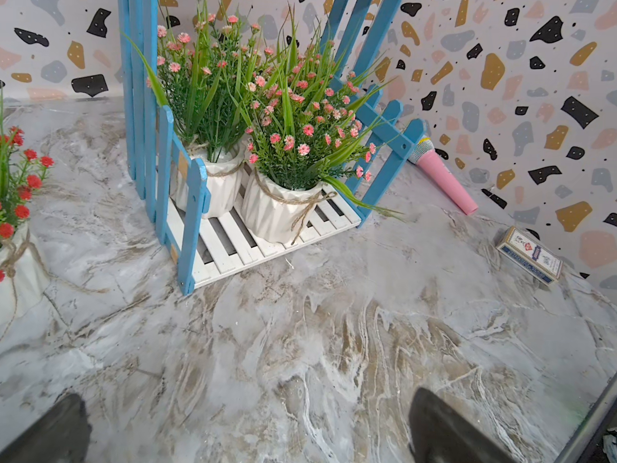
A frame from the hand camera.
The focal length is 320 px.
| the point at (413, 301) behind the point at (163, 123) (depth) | 19.8 cm. |
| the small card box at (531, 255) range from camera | 60.0 cm. |
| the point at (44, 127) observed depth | 39.7 cm. |
